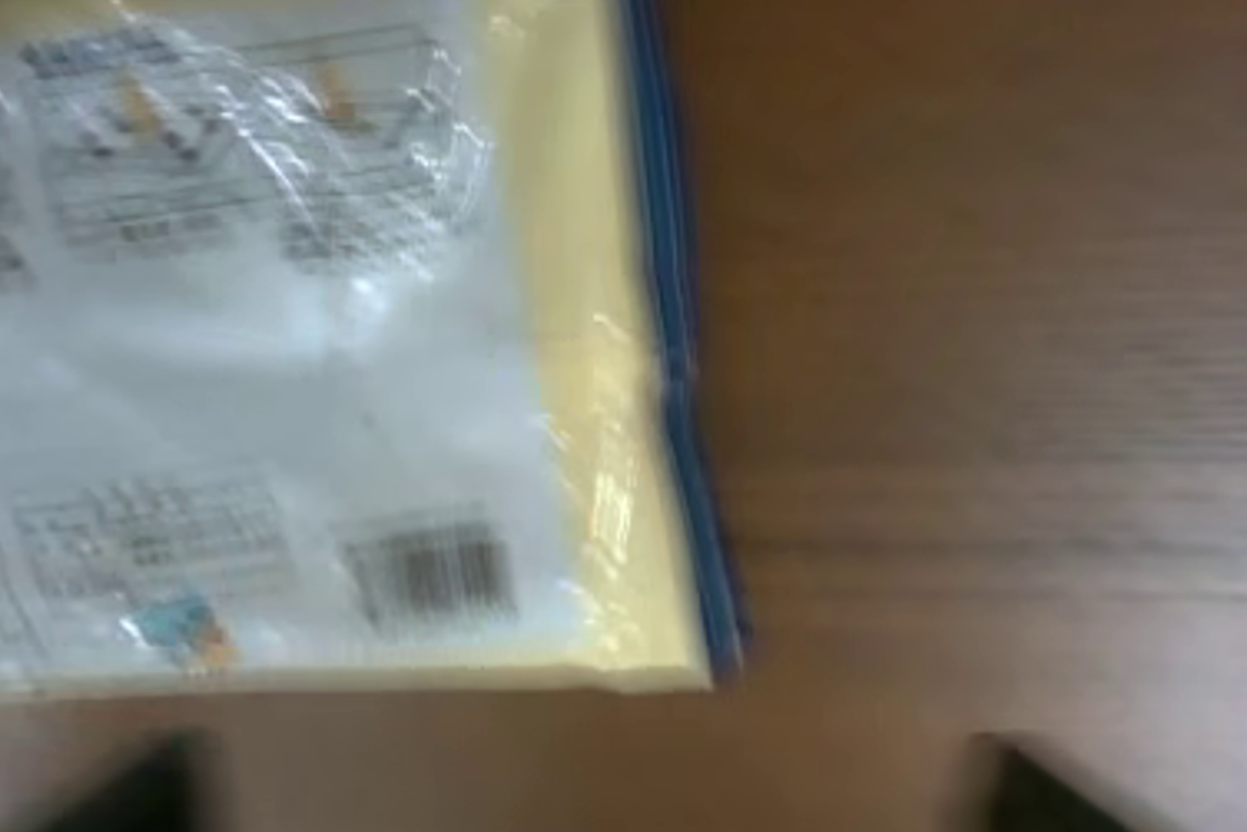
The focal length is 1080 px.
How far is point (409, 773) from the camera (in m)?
0.229
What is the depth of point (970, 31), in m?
0.158
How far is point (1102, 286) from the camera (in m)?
0.169
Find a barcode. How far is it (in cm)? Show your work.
Pixel: (429, 571)
Endpoints: (359, 584), (504, 567)
Size in pixels = √((504 − 359)² + (584 − 567)²) = 146 px
Physical size ≈ 2.3 cm
Distance = focal length × physical size / size in pixels = 1080 × 2.3 / 146 = 17.0 cm
